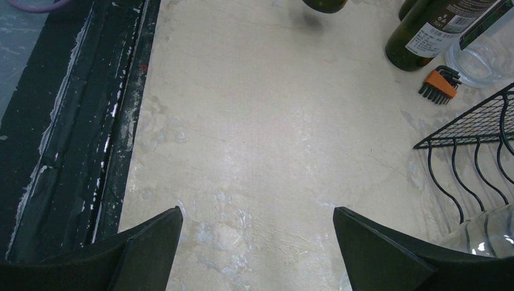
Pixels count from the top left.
**Question:** gripper too close to the white label at column 431, row 40. which way should it move sideways, left or right?
**Answer:** left

**Question:** To align with the stationary gripper, must the bottle at column 437, row 19 move right? Reply YES or NO.
**Answer:** NO

